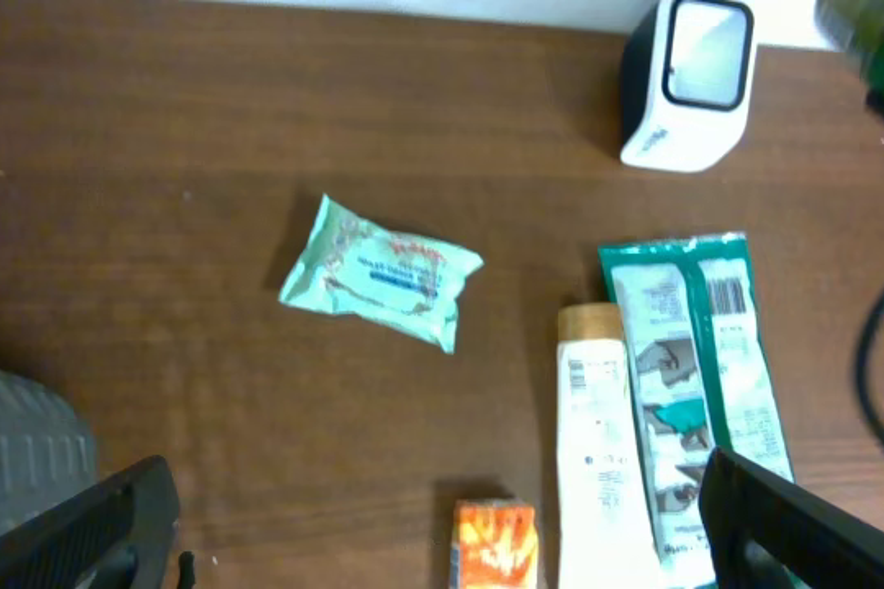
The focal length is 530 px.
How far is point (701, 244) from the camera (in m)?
0.449
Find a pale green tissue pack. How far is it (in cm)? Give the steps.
Position in the image: (372, 272)
Edge pixels: (305, 249), (457, 308)
Apparent size = √((457 − 305)² + (308 − 249)²) = 163 px
Actual size ≈ 11.5 cm
Distance from the camera = focal length × actual size ÷ apparent size = 530 × 11.5 ÷ 163 = 37.4 cm
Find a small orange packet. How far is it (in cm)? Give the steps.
Position in the image: (496, 537)
Edge pixels: (454, 544), (537, 544)
Apparent size = 537 − 454 = 83 px
Actual size ≈ 5.7 cm
Distance from the camera = focal length × actual size ÷ apparent size = 530 × 5.7 ÷ 83 = 36.4 cm
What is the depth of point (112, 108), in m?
0.395
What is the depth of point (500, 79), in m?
0.465
